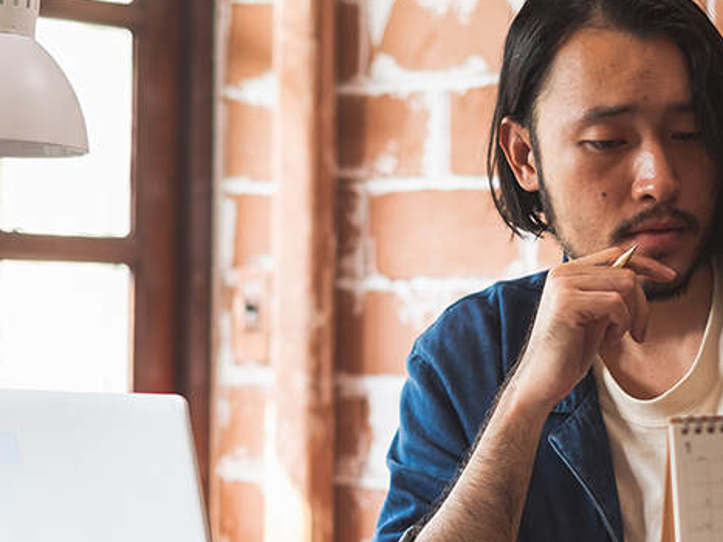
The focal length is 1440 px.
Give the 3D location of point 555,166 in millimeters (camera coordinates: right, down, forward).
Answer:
(202, -109, 1535)

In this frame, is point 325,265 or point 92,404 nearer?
point 92,404

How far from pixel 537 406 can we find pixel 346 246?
0.90m

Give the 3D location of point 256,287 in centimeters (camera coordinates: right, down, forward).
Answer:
(-17, 3, 234)

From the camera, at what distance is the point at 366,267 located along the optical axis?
2227 millimetres

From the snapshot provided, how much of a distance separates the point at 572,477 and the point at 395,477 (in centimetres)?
18

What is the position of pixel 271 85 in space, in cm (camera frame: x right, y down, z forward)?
(-15, -30, 233)

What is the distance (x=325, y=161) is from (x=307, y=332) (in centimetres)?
26

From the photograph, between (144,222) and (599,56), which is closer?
(599,56)

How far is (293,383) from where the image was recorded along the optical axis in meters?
2.21

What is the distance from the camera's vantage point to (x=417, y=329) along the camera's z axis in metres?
2.18

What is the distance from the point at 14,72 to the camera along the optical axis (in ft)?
4.77

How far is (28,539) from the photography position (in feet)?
4.02

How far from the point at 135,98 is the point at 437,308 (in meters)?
0.65

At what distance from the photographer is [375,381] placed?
2215 millimetres

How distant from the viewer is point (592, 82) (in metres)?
1.50

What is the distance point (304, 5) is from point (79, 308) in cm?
62

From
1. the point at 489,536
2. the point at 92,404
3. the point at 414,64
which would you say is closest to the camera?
the point at 92,404

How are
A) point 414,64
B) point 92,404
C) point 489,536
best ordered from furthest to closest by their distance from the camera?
point 414,64 > point 489,536 > point 92,404

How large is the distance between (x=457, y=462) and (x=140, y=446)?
0.49 metres

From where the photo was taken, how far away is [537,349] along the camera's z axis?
1399 millimetres

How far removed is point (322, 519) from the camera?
2.20 m
